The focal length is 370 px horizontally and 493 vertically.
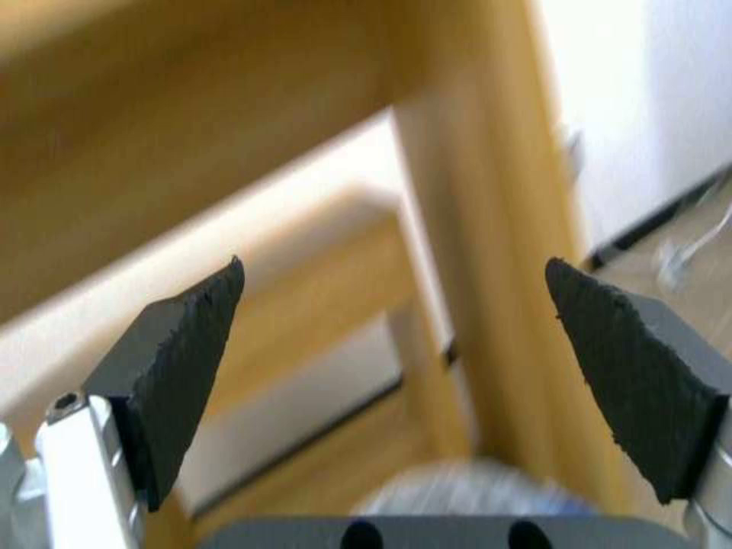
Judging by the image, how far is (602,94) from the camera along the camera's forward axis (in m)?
1.069

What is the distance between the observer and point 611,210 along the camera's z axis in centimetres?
113.9

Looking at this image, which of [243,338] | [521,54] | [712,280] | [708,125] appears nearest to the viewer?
[521,54]

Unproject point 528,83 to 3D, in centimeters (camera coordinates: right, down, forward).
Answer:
(13.1, -11.7, 30.6)

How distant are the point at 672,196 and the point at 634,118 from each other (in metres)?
0.244

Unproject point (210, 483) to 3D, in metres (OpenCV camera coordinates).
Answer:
(-0.439, 0.439, 1.024)

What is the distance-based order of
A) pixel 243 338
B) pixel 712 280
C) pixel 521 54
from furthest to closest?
1. pixel 712 280
2. pixel 243 338
3. pixel 521 54

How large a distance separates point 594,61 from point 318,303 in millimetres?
1029

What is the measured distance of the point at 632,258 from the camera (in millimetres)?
1124

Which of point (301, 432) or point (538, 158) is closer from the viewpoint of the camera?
point (538, 158)

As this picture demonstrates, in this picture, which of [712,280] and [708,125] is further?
[708,125]

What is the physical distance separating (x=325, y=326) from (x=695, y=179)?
133.0 centimetres

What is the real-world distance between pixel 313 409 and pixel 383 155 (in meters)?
0.562

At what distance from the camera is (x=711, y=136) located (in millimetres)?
1163

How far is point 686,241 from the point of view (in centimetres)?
108.0

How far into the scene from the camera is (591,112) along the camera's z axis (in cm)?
107.2

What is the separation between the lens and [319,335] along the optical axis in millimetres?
474

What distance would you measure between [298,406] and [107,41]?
865mm

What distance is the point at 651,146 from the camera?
112.8 centimetres

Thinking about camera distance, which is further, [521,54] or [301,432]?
[301,432]

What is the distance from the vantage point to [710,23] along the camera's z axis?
1097 millimetres

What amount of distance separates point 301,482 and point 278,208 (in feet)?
1.626

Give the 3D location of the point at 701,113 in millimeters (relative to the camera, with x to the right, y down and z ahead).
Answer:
(1022, -366, 1142)
